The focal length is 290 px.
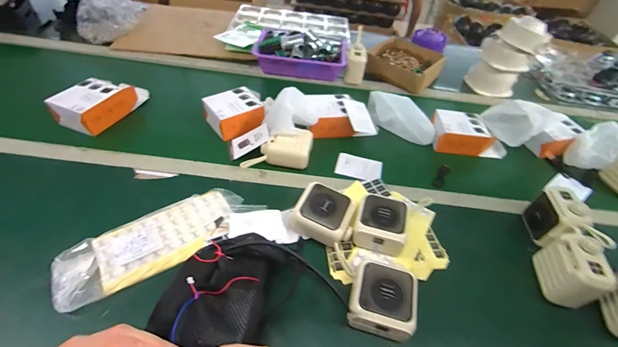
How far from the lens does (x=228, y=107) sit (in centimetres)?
69.0

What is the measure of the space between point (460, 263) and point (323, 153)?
0.360m

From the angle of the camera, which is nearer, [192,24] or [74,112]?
[74,112]

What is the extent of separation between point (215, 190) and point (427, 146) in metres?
0.515

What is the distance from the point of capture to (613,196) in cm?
68.6

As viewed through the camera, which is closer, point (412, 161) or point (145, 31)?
point (412, 161)

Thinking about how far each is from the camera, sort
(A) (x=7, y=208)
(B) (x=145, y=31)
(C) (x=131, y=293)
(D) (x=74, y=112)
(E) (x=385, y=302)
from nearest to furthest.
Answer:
1. (E) (x=385, y=302)
2. (C) (x=131, y=293)
3. (A) (x=7, y=208)
4. (D) (x=74, y=112)
5. (B) (x=145, y=31)

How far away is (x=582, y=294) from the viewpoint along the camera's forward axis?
1.395 feet

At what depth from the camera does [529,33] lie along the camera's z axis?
0.811 metres

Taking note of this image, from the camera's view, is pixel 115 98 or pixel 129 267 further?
pixel 115 98

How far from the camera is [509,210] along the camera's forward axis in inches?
23.19

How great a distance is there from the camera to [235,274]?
392mm

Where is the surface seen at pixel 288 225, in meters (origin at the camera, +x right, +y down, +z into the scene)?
(-0.035, 0.091, 0.504)

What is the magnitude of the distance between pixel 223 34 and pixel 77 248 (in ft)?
2.602

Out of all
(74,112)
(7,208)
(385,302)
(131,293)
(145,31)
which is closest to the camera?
(385,302)

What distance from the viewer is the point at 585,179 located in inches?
27.21

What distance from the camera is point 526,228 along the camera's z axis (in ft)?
1.838

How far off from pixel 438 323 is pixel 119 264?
0.486 meters

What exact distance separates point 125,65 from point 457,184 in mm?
1043

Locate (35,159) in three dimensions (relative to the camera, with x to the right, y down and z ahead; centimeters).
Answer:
(-55.5, -2.8, 61.4)

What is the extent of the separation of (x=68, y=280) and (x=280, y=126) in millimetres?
440

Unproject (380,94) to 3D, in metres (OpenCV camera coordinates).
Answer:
(0.181, -0.197, 0.729)

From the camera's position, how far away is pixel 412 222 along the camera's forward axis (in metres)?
0.543
